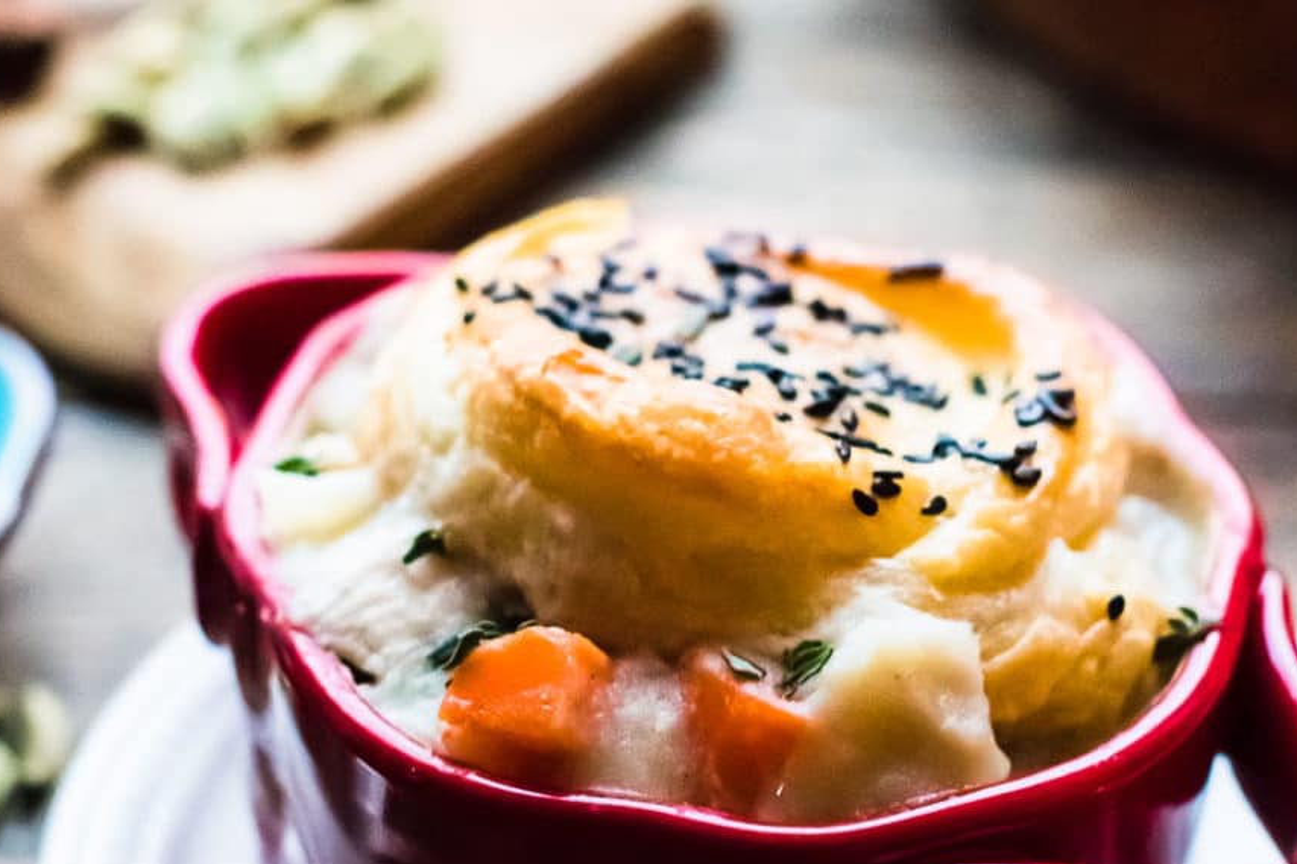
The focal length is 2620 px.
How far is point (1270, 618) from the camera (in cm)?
25.4
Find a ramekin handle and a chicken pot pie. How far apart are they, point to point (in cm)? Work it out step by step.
Ramekin handle: at (240, 386), depth ≈ 30.8 cm
Chicken pot pie: at (740, 520), depth ≈ 24.5 cm
Offset across the image ≈ 5.9 cm
Depth offset = 30.8 - 24.5 = 6.3 cm
Distance = sqrt(offset across the image^2 + depth offset^2) = sqrt(5.9^2 + 6.3^2) = 8.6 cm
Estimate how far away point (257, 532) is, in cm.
26.2
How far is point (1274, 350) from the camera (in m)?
0.436
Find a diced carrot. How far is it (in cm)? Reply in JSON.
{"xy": [523, 703], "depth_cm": 23.5}
